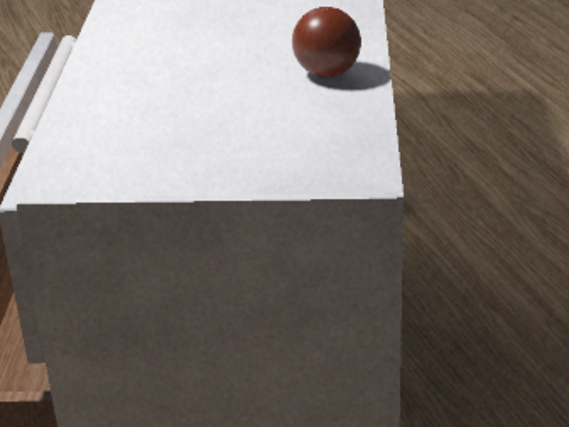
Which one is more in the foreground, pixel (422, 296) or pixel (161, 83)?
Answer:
pixel (161, 83)
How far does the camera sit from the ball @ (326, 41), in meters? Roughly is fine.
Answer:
0.65
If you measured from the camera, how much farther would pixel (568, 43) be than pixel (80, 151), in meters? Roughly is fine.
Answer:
0.88
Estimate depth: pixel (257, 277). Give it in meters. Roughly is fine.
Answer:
0.58
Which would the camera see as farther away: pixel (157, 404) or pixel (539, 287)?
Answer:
pixel (539, 287)
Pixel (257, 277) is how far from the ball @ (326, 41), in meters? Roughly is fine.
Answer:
0.15
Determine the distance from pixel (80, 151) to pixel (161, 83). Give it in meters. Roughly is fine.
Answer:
0.09
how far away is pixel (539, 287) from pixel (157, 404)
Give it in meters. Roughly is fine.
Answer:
0.50
